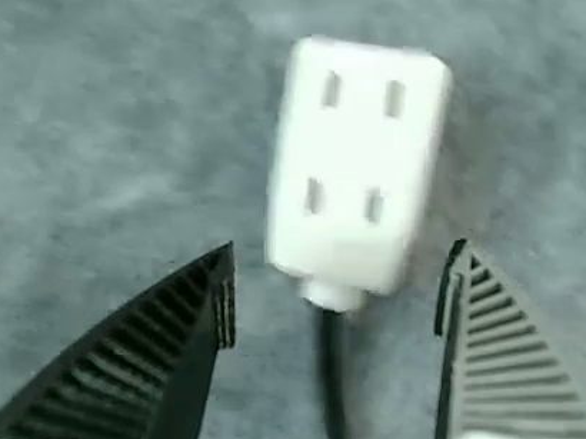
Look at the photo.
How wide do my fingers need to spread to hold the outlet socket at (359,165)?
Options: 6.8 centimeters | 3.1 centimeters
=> 3.1 centimeters
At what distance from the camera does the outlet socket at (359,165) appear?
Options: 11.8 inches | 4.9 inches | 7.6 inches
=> 4.9 inches
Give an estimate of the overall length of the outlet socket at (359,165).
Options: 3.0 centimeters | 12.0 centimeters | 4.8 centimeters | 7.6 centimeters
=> 4.8 centimeters
